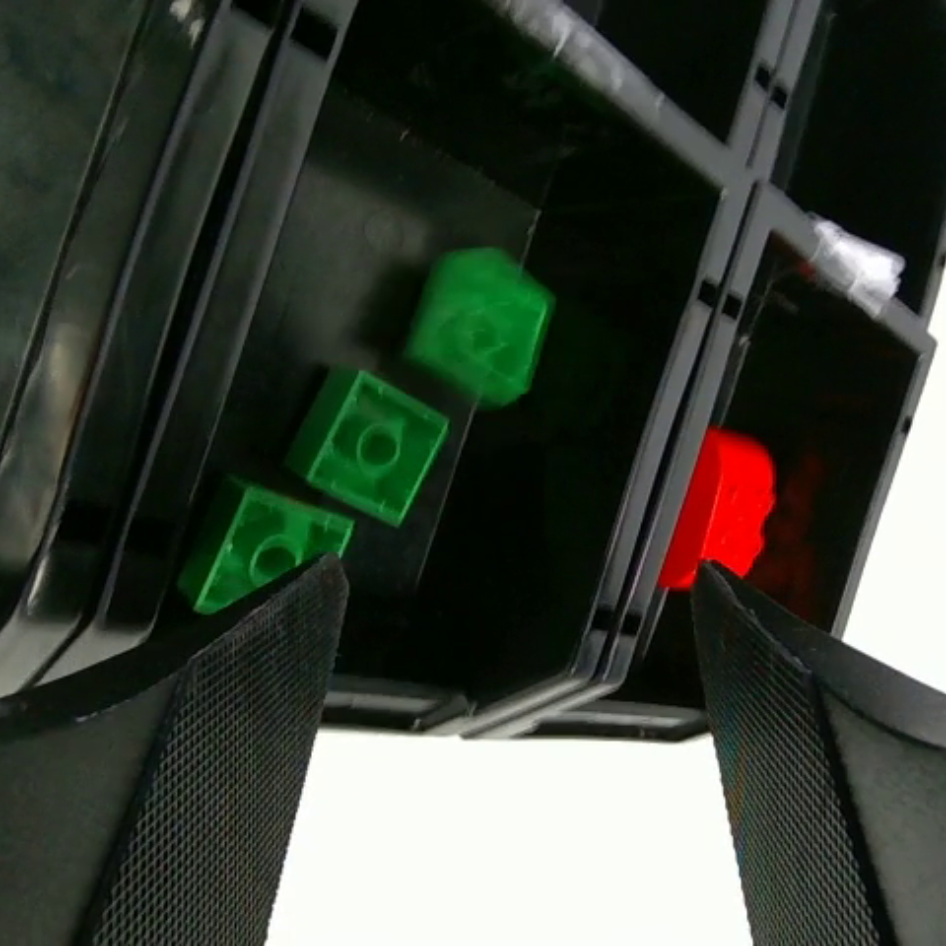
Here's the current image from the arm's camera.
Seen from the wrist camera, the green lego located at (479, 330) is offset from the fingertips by 0.5 inches to the left.
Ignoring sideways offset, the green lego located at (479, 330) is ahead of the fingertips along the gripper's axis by 3.6 inches.
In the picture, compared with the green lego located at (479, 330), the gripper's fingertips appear lower.
